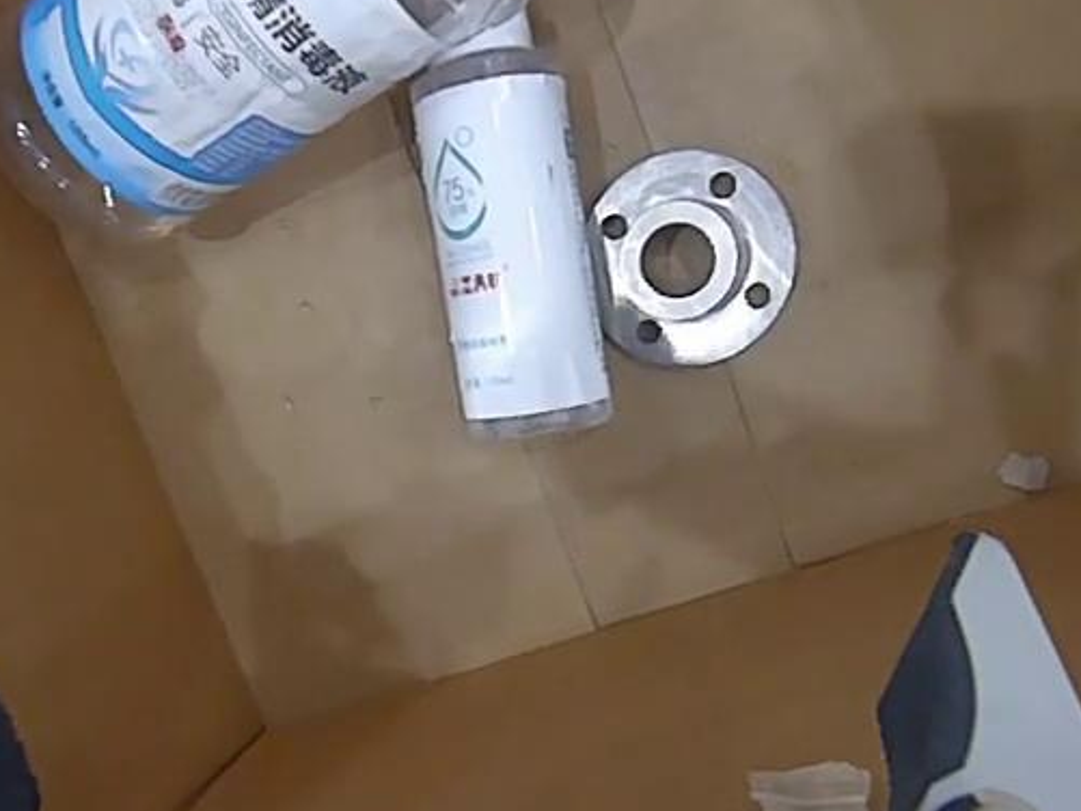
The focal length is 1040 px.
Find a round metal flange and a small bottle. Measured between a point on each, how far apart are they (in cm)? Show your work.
Round metal flange: pixel (691, 234), depth ≈ 27.0 cm
Small bottle: pixel (499, 171), depth ≈ 24.6 cm
Gap in the image plane ≈ 5.3 cm
Depth gap = 27.0 − 24.6 = 2.4 cm
Straight-line distance = √(gap in the image plane² + depth gap²) = √(5.3² + 2.4²) = 5.8 cm
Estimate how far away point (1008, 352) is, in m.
0.262
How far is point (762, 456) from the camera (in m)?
0.284
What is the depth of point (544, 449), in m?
0.300
